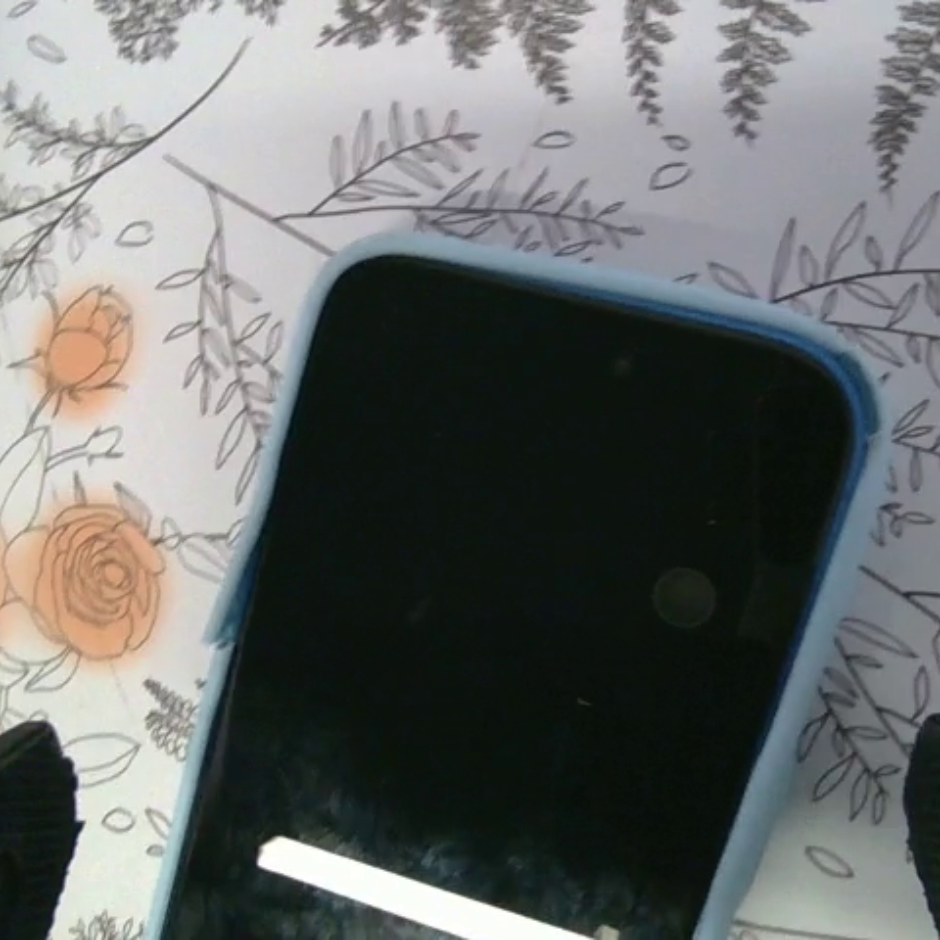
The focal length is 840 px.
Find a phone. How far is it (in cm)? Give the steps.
Location: (547, 547)
Opposite edges: (232, 572), (811, 692)
Size in pixels = sqrt((811 - 232)^2 + (692 - 572)^2) = 591 px
Actual size ≈ 7.7 cm
Depth = focal length * actual size / size in pixels = 840 * 7.7 / 591 = 10.9 cm
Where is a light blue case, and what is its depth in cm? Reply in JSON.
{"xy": [668, 298], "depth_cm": 10.2}
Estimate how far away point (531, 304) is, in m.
0.103
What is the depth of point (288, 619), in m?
0.114
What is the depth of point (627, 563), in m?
0.100
